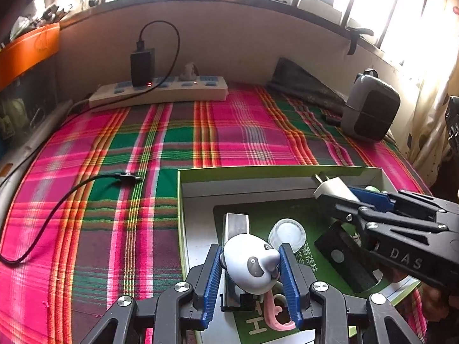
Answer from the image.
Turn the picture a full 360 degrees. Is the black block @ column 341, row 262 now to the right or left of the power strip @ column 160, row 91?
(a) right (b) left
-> (a)
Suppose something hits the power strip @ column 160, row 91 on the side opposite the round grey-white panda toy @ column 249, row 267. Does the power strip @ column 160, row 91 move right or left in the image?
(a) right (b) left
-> (a)
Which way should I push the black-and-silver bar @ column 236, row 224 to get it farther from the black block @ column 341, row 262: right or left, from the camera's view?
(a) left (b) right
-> (a)
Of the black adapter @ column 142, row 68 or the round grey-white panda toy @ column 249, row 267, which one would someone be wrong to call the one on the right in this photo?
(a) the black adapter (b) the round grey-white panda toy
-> (a)
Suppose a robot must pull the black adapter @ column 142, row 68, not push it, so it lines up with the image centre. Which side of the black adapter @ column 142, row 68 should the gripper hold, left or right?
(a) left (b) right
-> (b)
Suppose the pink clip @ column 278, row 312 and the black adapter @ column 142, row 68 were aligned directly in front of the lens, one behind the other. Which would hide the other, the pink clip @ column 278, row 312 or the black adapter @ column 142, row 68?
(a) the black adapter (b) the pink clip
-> (b)
